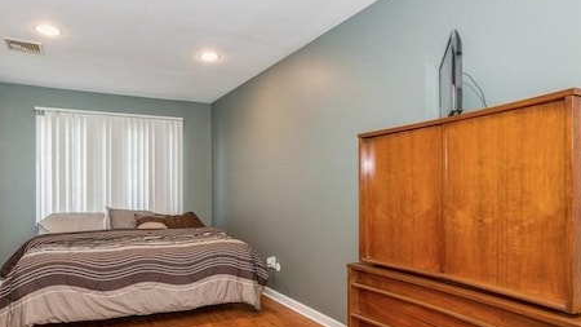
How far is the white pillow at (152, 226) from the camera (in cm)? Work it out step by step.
Endpoints: (136, 226), (167, 226)
Actual size ~ 36.1 cm
Size in pixels = 167 - 136 = 31 px
Focal length ~ 400 px
Distance from the camera = focal length * actual size / size in pixels = 400 * 36.1 / 31 = 465.8 cm
